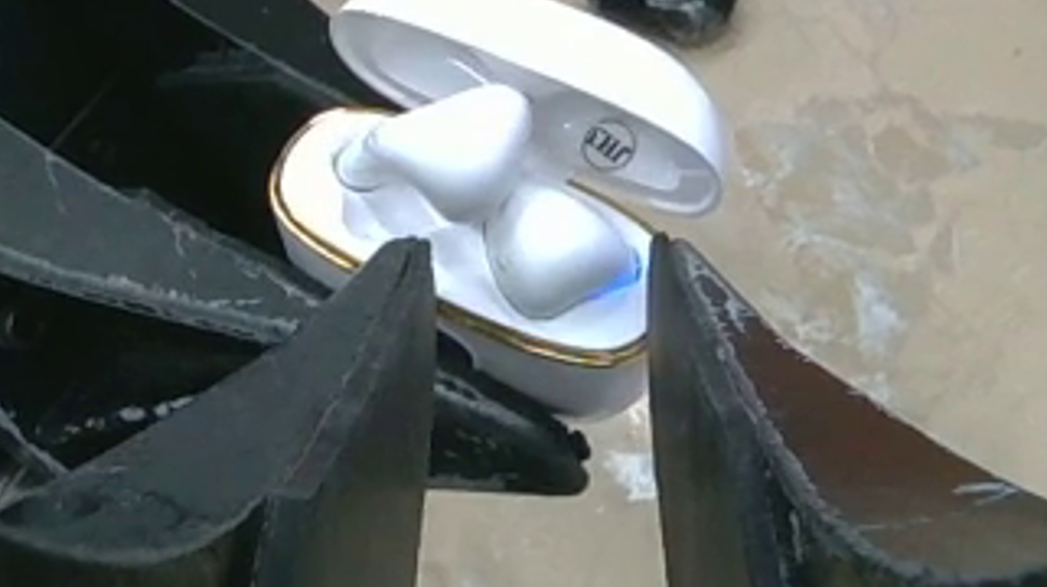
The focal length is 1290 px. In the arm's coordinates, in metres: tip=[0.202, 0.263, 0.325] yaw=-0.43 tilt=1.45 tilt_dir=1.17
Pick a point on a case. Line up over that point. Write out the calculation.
Case: at (461, 275)
Where the gripper would land: (535, 265)
Gap right in the image ≈ -0.009 m
Gap up in the image ≈ 0.000 m
Image right, in the arm's axes = (cos(yaw), sin(yaw)) = (cos(-0.43), sin(-0.43)) = (0.909, -0.417)
Image up, in the arm's axes = (-sin(yaw), cos(yaw)) = (0.417, 0.909)
Move = gap right × image right + gap up × image up = -0.009 × (0.909, -0.417) + 0.000 × (0.417, 0.909) = (-0.008, 0.004) m
Goal = tip + move = (0.202, 0.263) + (-0.008, 0.004) = (0.194, 0.267) m
Distance to move = √((-0.008)² + 0.004²) = 0.009 m
Lined up already (within 0.02 m)? 0.009 < 0.02, so yes
